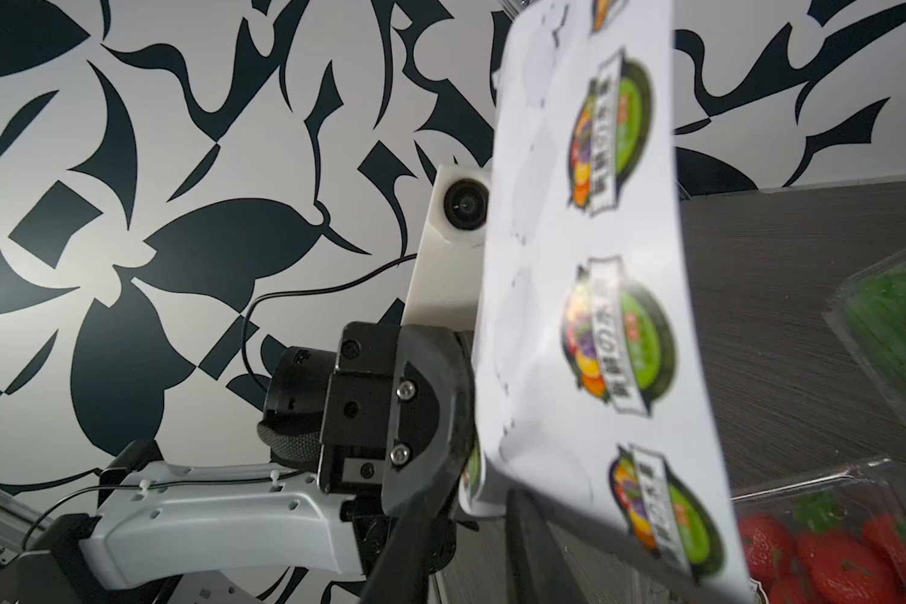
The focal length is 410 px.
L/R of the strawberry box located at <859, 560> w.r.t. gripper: Right
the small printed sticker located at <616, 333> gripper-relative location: 19 millimetres to the right / 57 millimetres up / 16 millimetres back
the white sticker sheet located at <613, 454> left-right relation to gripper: Right
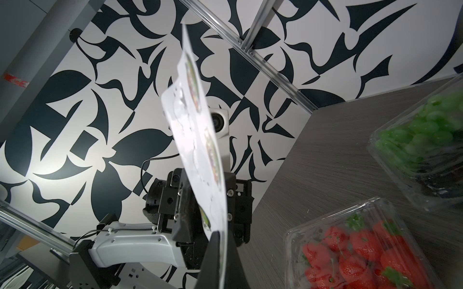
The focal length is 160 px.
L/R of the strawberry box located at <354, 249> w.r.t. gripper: Right
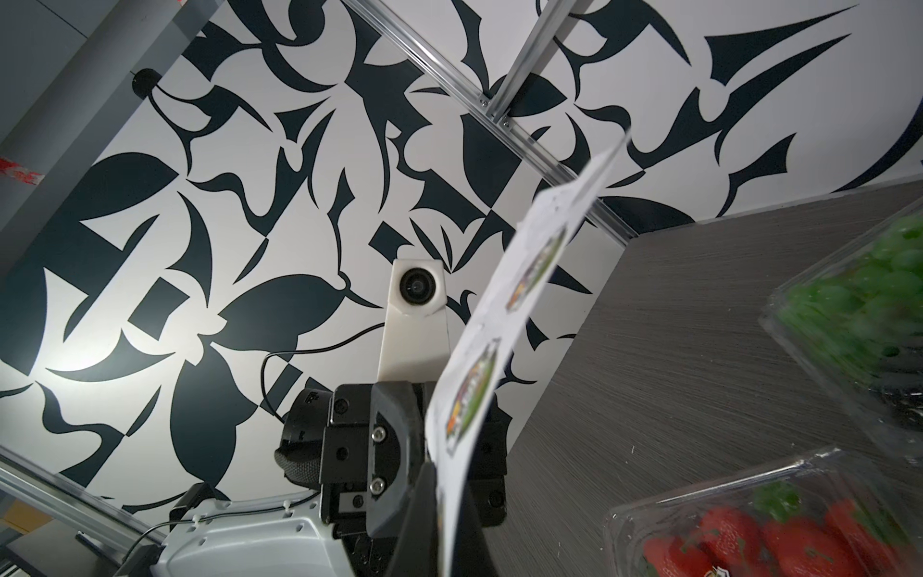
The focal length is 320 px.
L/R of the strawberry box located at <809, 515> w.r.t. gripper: Right
